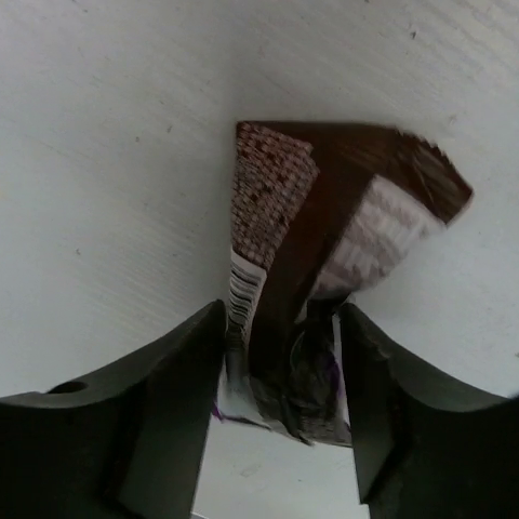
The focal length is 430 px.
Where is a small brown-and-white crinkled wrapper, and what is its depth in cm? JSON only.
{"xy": [334, 200], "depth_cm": 11.0}
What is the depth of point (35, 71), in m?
0.11
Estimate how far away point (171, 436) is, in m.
0.09
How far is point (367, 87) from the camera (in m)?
0.11
